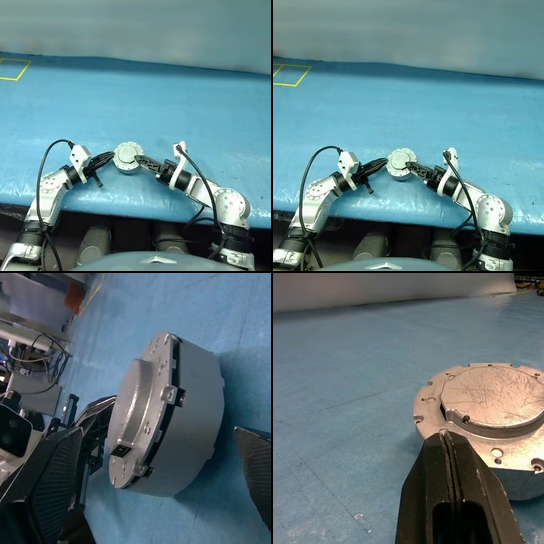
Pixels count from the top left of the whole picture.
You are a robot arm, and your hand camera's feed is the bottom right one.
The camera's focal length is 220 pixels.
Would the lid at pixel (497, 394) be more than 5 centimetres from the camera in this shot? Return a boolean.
True
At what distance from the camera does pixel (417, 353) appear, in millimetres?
Estimated at 297 millimetres.
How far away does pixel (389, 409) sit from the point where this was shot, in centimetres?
About 18.5 centimetres from the camera.
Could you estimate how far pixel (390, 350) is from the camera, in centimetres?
I'd estimate 30.4 centimetres.
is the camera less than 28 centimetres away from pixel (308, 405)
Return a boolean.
True
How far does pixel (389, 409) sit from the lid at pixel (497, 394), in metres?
roughly 0.091 metres
